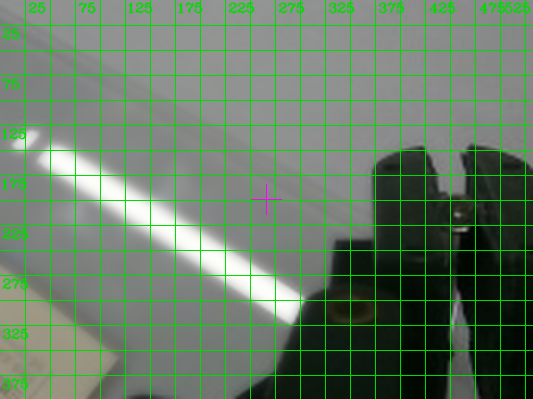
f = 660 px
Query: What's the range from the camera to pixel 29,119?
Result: Relative to the camera, pixel 29,119 sits at a depth of 18.6 centimeters.
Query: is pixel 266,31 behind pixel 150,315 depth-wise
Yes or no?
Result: yes
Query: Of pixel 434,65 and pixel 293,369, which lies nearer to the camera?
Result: Of the two, pixel 434,65 and pixel 293,369, the one nearest the camera is pixel 293,369.
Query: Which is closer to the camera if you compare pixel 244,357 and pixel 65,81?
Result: Of the two, pixel 244,357 and pixel 65,81, the one nearest the camera is pixel 244,357.
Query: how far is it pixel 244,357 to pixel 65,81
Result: The direct distance between pixel 244,357 and pixel 65,81 works out to 9.2 centimeters.
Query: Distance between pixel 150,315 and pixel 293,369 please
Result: The real-world distance between pixel 150,315 and pixel 293,369 is approximately 9.8 centimeters.
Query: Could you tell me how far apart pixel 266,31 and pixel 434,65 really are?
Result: The vector from pixel 266,31 to pixel 434,65 has a length of 4.8 centimeters.
